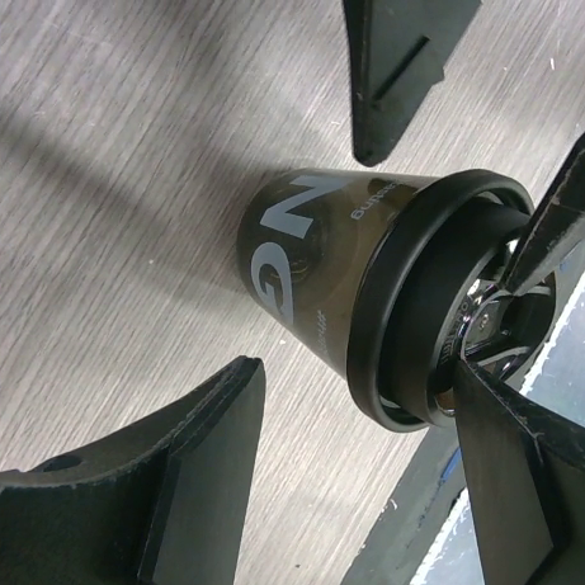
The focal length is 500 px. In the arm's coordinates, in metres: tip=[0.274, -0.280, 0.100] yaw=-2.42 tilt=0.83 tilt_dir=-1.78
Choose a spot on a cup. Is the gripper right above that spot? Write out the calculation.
Cup: pixel (310, 260)
Where the gripper would land: (356, 368)
Error right in the image ≈ 0.003 m
Error up in the image ≈ 0.027 m
Image right, in the arm's axes = (cos(yaw), sin(yaw)) = (cos(-2.42), sin(-2.42)) = (-0.751, -0.661)
Image up, in the arm's axes = (-sin(yaw), cos(yaw)) = (0.661, -0.751)
Move = error right × image right + error up × image up = 0.003 × (-0.751, -0.661) + 0.027 × (0.661, -0.751) = (0.016, -0.022) m
Target = tip + move = (0.274, -0.280) + (0.016, -0.022) = (0.290, -0.302) m
Distance to move = √(0.016² + (-0.022)²) = 0.027 m
Lined up (within 0.02 m)? 0.027 ≥ 0.02, so no
